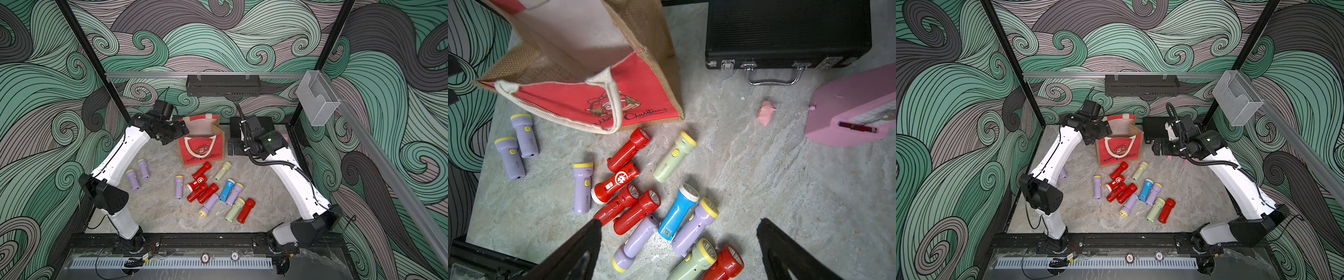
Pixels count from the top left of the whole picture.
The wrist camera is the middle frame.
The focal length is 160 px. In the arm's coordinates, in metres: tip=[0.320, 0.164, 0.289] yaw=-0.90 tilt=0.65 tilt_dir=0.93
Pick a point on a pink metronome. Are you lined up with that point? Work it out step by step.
Pink metronome: pixel (855, 109)
Spot straight below the gripper: (698, 183)
Error right in the image ~ 0.246 m
Error up in the image ~ 0.117 m
Image right, in the arm's axes = (cos(yaw), sin(yaw)) = (cos(-0.90), sin(-0.90)) = (0.622, -0.783)
Image up, in the arm's axes = (-sin(yaw), cos(yaw)) = (0.783, 0.622)
Move = error right * image right + error up * image up = 0.246 * (0.622, -0.783) + 0.117 * (0.783, 0.622) = (0.245, -0.120) m
New position = tip + move = (0.320, 0.164) + (0.245, -0.120) = (0.565, 0.044) m
Distance to move = sqrt(0.245**2 + (-0.120)**2) = 0.273 m
Lined up (within 0.02 m)? 0.273 >= 0.02, so no
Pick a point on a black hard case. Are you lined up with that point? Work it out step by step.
Black hard case: pixel (787, 33)
Spot straight below the gripper: (698, 183)
Error right in the image ~ 0.185 m
Error up in the image ~ 0.283 m
Image right, in the arm's axes = (cos(yaw), sin(yaw)) = (cos(-0.90), sin(-0.90)) = (0.622, -0.783)
Image up, in the arm's axes = (-sin(yaw), cos(yaw)) = (0.783, 0.622)
Move = error right * image right + error up * image up = 0.185 * (0.622, -0.783) + 0.283 * (0.783, 0.622) = (0.337, 0.031) m
New position = tip + move = (0.320, 0.164) + (0.337, 0.031) = (0.657, 0.195) m
Distance to move = sqrt(0.337**2 + 0.031**2) = 0.338 m
Lined up (within 0.02 m)? 0.338 >= 0.02, so no
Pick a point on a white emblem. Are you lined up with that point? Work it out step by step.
White emblem: pixel (617, 182)
Spot straight below the gripper: (698, 183)
Error right in the image ~ -0.194 m
Error up in the image ~ 0.000 m
Image right, in the arm's axes = (cos(yaw), sin(yaw)) = (cos(-0.90), sin(-0.90)) = (0.622, -0.783)
Image up, in the arm's axes = (-sin(yaw), cos(yaw)) = (0.783, 0.622)
Move = error right * image right + error up * image up = -0.194 * (0.622, -0.783) + 0.000 * (0.783, 0.622) = (-0.121, 0.152) m
New position = tip + move = (0.320, 0.164) + (-0.121, 0.152) = (0.199, 0.316) m
Distance to move = sqrt((-0.121)**2 + 0.152**2) = 0.194 m
Lined up (within 0.02 m)? 0.194 >= 0.02, so no
